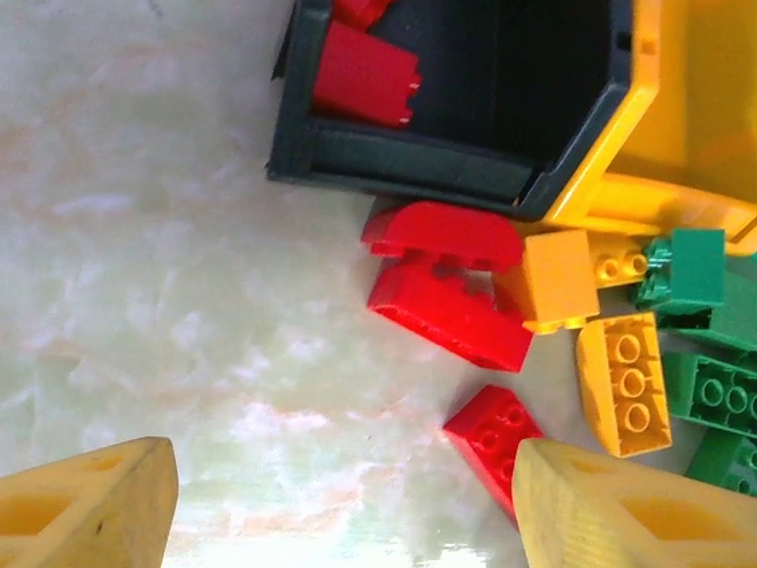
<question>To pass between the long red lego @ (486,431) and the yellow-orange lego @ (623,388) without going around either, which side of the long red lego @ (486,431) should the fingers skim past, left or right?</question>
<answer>right</answer>
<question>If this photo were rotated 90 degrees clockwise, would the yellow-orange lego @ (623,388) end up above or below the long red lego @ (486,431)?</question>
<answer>below</answer>
